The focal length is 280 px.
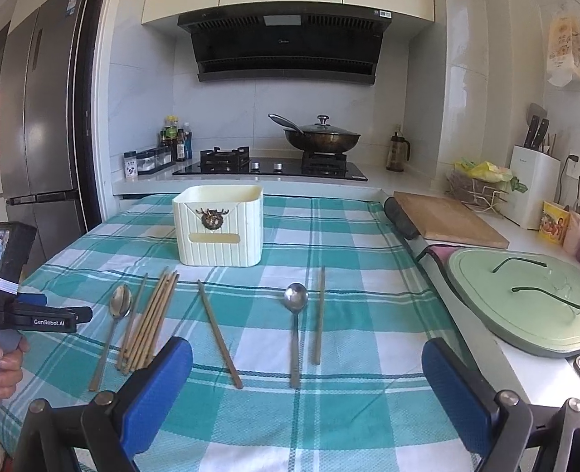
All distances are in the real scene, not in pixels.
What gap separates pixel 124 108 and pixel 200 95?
49.3 centimetres

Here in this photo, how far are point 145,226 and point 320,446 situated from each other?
68.1 cm

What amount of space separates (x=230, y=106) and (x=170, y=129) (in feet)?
1.105

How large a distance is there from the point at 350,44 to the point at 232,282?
116.8cm

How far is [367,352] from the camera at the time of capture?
320 millimetres

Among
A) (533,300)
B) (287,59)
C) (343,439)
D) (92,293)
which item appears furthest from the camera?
(287,59)

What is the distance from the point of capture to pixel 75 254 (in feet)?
1.720

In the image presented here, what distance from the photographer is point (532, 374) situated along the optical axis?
18.2 centimetres

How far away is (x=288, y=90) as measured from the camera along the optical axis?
130.4 cm

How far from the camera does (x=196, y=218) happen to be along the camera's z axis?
0.471 metres

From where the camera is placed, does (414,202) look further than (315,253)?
Yes

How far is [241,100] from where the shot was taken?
1340 mm

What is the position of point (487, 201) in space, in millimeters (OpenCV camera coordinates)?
(636, -125, 737)

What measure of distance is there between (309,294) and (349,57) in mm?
1154

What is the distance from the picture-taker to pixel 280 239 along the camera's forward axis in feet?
2.058

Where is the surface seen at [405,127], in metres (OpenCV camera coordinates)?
(0.584, -0.571, 1.277)

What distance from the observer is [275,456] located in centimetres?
19.0

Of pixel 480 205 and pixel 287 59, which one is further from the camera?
pixel 287 59

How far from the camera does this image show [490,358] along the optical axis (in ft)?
0.779

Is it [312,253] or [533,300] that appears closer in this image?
[533,300]

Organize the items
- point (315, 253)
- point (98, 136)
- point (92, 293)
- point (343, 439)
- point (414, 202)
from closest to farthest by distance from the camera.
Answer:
point (343, 439) < point (92, 293) < point (315, 253) < point (414, 202) < point (98, 136)

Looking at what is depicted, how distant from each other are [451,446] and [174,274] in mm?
489

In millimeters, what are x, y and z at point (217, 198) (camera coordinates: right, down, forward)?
(-154, -80, 578)
